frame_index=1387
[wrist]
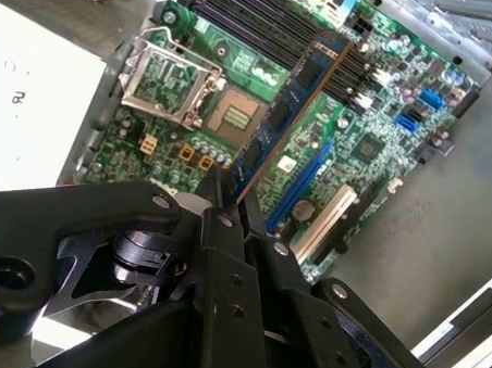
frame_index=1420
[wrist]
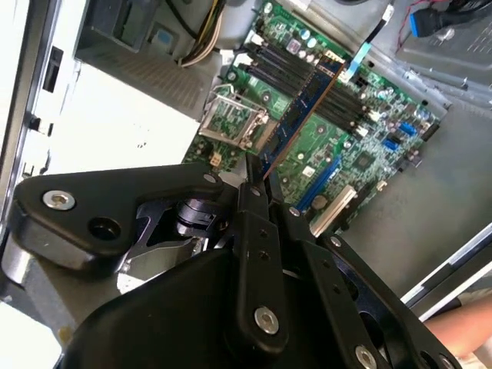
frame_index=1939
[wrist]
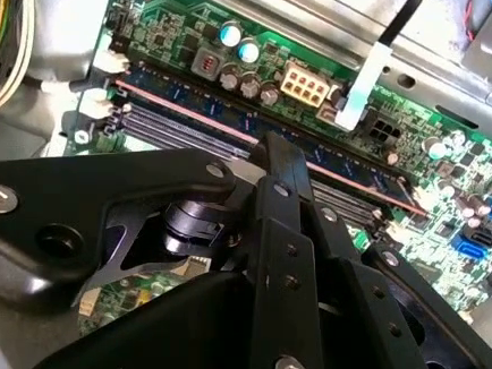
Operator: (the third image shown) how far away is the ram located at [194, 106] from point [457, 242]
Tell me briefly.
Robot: Straight line: 15.5 cm.
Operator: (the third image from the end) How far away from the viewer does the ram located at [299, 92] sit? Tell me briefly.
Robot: About 13.6 cm.
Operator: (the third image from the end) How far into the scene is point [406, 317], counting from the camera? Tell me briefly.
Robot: Close to 32.1 cm.
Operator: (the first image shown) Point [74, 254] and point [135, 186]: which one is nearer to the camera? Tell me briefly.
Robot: Point [74, 254], I think.
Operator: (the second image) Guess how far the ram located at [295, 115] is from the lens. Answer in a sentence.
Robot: It's roughly 13.8 cm from the lens.
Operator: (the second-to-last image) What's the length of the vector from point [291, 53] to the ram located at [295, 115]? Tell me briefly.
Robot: Around 19.7 cm, point to point.
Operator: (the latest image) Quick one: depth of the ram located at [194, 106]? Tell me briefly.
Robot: Around 17.2 cm.
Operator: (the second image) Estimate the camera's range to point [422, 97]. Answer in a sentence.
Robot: The camera is 34.8 cm from point [422, 97].
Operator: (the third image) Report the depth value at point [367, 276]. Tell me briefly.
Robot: Roughly 9.5 cm.
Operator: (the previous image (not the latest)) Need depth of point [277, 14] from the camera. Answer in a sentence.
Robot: The camera is 29.2 cm from point [277, 14].
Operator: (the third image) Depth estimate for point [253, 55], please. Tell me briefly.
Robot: 18.0 cm or so.
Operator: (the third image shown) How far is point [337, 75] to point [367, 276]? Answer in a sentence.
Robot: It comes to 11.9 cm.
